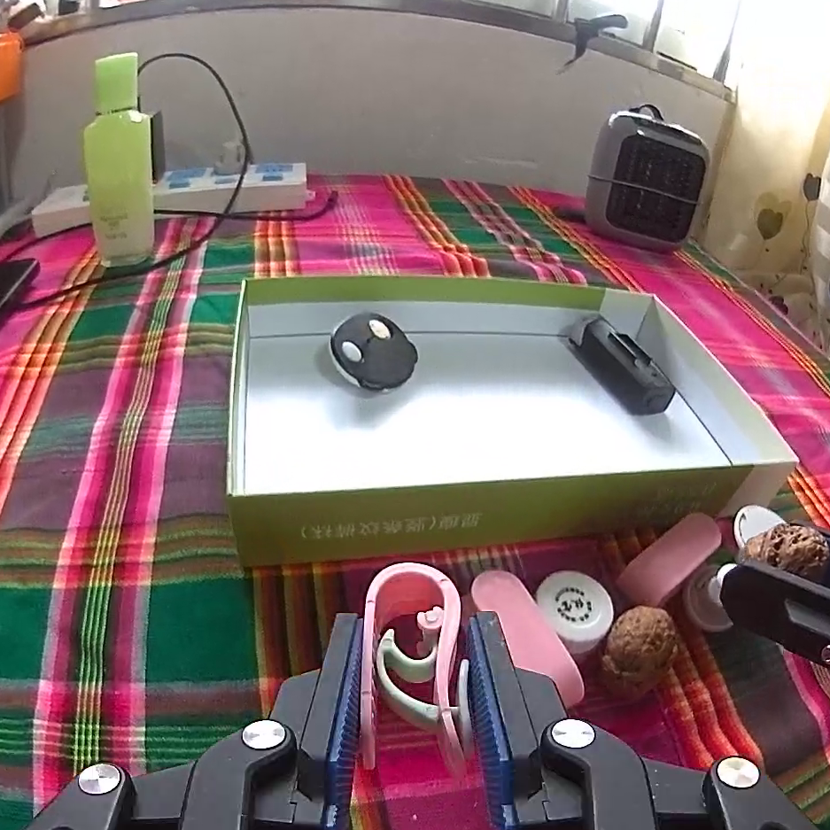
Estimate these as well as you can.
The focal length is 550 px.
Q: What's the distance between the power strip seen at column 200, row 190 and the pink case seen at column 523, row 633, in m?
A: 0.424 m
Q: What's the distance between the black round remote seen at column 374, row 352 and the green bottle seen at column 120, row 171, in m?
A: 0.232 m
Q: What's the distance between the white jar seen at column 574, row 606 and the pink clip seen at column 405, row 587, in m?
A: 0.068 m
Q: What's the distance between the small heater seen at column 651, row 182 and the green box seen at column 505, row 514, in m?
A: 0.423 m
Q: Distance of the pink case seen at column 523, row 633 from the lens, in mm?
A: 151 mm
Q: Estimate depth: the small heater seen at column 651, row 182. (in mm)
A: 418 mm
